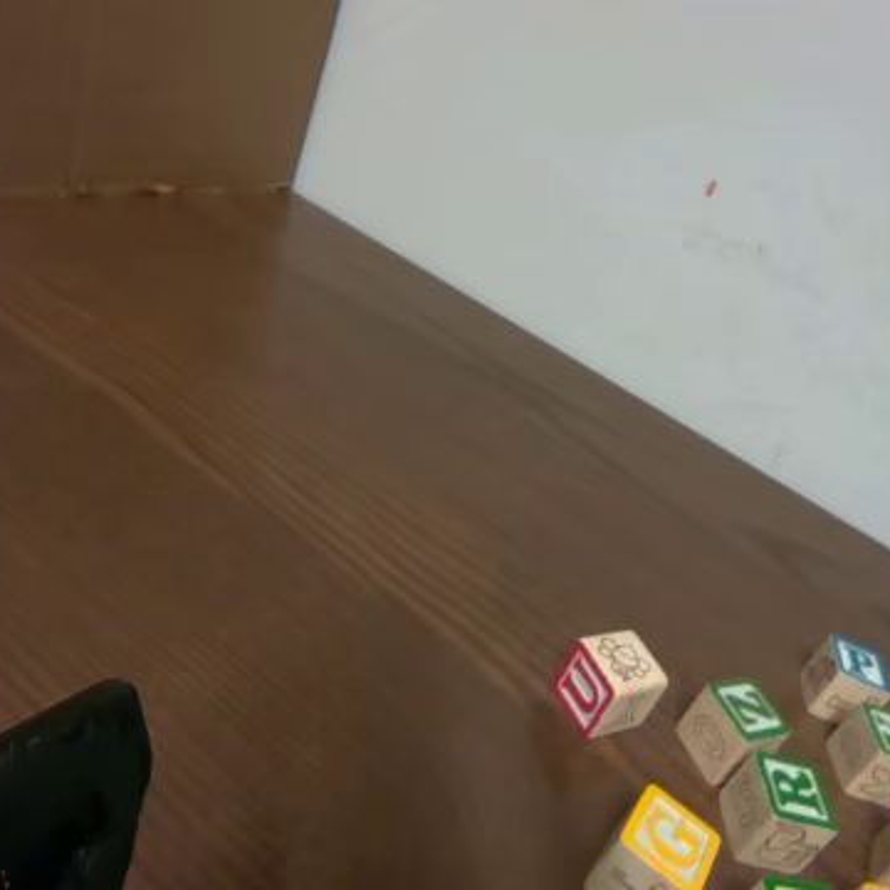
Q: The block located at column 609, row 683 never gets reached by a sideways scan starting at the image centre if the scan goes which way, right or left?
A: left
Q: For someone facing the lens head-on, which arm, right or left, would have to reach across their body to touch the block located at column 609, row 683?
A: right
Q: In which direction, left or right, would the blue-faced cube located at column 846, row 678 travel across the frame if it were taken away from the middle?
A: right
Q: Pushing the blue-faced cube located at column 846, row 678 from its right side in the image, would it travel toward the middle or the edge of the photo?
A: the middle
